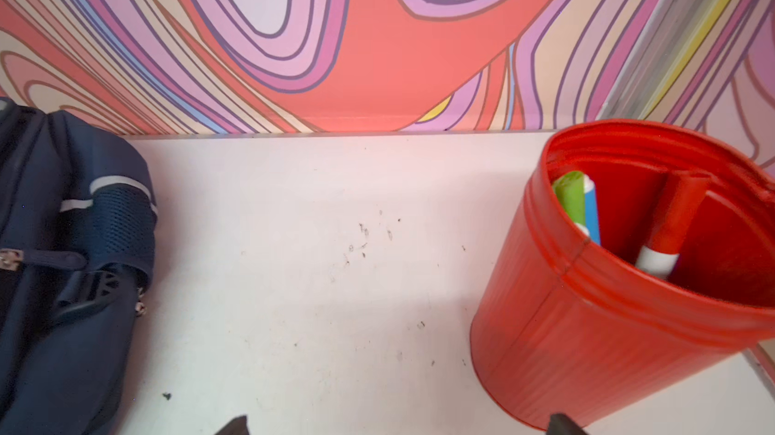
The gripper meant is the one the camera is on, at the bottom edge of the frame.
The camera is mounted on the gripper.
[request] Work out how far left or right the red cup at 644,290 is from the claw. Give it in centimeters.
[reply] right 8.0 cm
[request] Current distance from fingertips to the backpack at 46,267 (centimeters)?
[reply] roughly 26.8 cm
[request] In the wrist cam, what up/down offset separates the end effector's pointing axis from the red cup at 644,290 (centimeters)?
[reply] up 3.1 cm
